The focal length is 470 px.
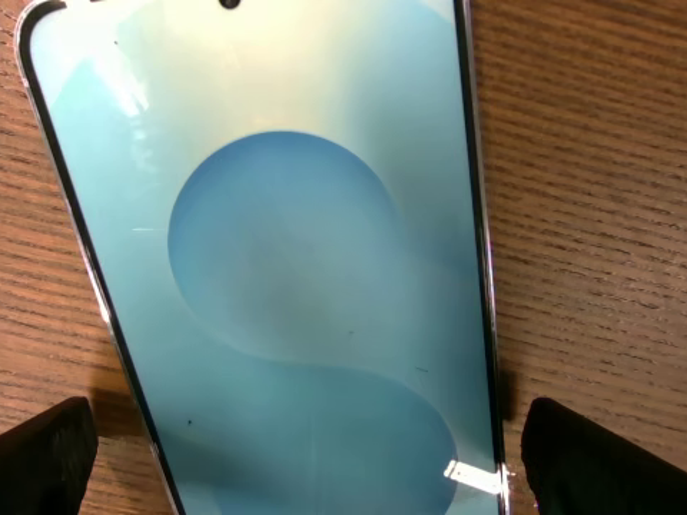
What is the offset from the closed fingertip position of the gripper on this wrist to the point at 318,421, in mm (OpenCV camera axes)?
(2, 1, 3)

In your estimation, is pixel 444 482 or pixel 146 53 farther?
pixel 444 482

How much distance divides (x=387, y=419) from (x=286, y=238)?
0.045 meters

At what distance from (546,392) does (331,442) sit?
0.156 feet

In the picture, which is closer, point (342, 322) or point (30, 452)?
point (30, 452)

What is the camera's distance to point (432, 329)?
3.74 inches

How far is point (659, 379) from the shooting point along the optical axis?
4.07 inches

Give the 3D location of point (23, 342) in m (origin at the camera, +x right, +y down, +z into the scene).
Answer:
(-0.065, 0.017, 0.090)

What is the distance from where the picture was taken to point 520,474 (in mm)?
108

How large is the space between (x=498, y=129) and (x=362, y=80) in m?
0.026

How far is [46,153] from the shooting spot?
80 millimetres

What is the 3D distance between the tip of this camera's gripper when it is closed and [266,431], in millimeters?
10

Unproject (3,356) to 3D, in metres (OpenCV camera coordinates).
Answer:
(-0.070, 0.021, 0.091)

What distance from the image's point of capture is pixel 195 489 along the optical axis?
10.1cm

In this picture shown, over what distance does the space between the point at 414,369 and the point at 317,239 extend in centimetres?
3.4

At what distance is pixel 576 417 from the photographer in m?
0.085

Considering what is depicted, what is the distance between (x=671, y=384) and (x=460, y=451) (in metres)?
0.048

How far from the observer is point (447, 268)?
0.301 feet

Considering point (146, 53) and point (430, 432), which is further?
point (430, 432)

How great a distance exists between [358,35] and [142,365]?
75 mm

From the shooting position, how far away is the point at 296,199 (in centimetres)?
8.6

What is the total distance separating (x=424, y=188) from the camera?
0.087 metres

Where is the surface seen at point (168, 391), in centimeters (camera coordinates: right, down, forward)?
(-3.7, 2.8, 9.4)

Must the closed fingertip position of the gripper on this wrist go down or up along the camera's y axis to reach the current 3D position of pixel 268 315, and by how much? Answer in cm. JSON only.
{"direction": "up", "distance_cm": 2.3}

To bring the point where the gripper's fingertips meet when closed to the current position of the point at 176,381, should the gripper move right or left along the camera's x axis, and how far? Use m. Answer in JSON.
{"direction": "left", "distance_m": 0.027}
